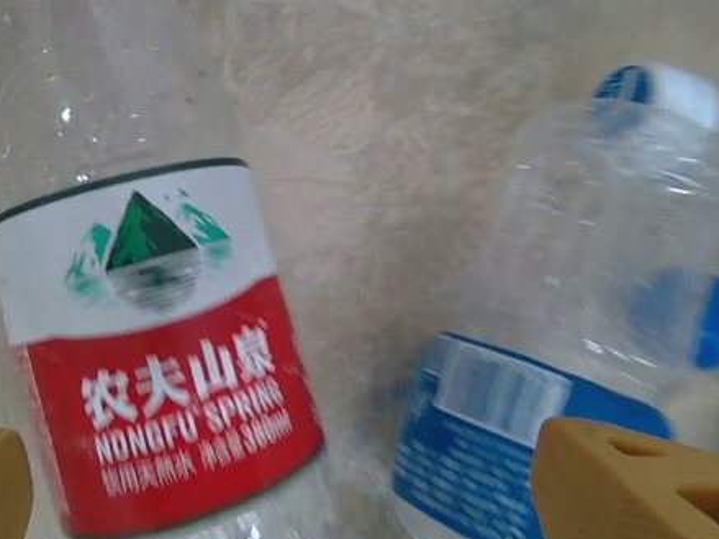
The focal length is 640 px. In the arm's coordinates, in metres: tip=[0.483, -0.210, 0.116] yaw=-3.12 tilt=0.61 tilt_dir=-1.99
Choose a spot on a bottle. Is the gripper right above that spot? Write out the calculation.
Bottle: at (180, 439)
Where the gripper would land: (233, 412)
Error right in the image: about -0.009 m
Error up in the image: about -0.005 m
Image right, in the arm's axes = (cos(yaw), sin(yaw)) = (cos(-3.12), sin(-3.12)) = (-1.000, -0.022)
Image up, in the arm's axes = (-sin(yaw), cos(yaw)) = (0.022, -1.000)
Move = error right * image right + error up * image up = -0.009 * (-1.000, -0.022) + (-0.005) * (0.022, -1.000) = (0.009, 0.005) m
Target = tip + move = (0.483, -0.210) + (0.009, 0.005) = (0.492, -0.205) m
Length of the move = sqrt(0.009^2 + 0.005^2) = 0.010 m
Lined up (within 0.02 m)? 0.010 < 0.02, so yes
